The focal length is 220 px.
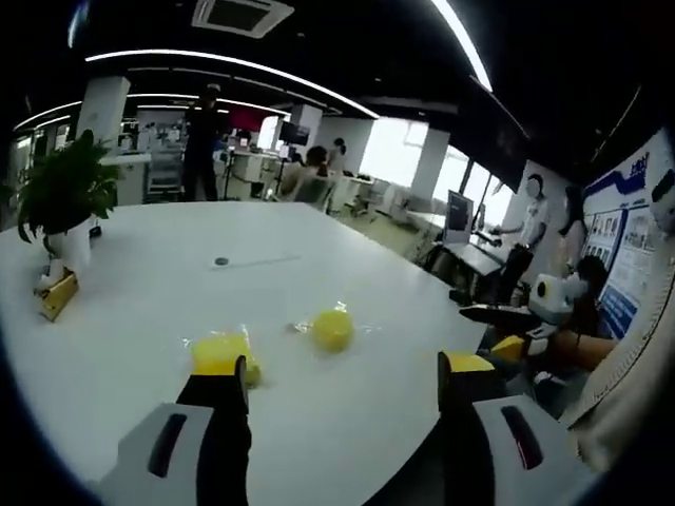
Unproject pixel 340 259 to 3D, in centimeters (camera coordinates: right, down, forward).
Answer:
(-0.6, 2.1, 76.1)

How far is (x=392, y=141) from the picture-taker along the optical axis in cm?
500.5

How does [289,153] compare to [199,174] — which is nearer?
[199,174]

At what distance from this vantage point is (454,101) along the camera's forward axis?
9.579 ft

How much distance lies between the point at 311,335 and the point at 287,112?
740.8 centimetres

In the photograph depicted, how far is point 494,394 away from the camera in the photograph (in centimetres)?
4.9

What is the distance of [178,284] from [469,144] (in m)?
1.060

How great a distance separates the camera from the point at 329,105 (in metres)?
5.454

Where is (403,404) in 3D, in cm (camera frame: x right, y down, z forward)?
(10.4, 25.6, 30.5)

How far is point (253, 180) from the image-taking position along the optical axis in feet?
17.144

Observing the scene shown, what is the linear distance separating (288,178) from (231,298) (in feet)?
6.108

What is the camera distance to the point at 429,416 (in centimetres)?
28.3

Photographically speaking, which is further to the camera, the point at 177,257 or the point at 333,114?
the point at 333,114

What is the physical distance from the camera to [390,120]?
16.273ft

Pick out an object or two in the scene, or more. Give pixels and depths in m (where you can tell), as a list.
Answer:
- potted plant (63, 200)
- white table (158, 295): 0.346 m

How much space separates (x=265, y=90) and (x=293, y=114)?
1.398 meters

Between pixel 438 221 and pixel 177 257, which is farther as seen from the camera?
pixel 438 221

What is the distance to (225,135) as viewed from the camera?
7.064 feet
